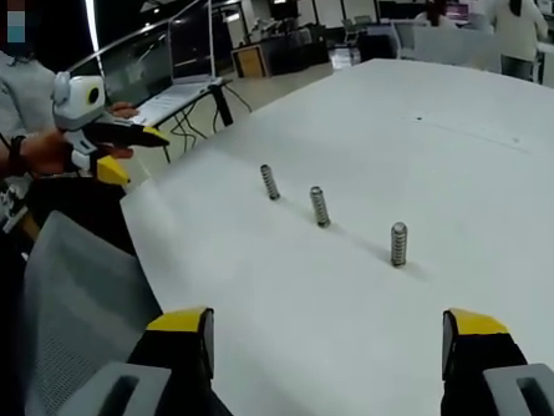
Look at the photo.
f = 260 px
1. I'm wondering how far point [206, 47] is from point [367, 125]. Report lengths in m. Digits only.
0.442
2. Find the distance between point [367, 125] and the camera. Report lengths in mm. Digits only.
515
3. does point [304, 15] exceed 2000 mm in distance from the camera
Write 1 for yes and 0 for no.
1
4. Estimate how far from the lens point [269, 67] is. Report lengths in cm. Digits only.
465.5
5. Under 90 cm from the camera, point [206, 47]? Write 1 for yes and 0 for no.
1
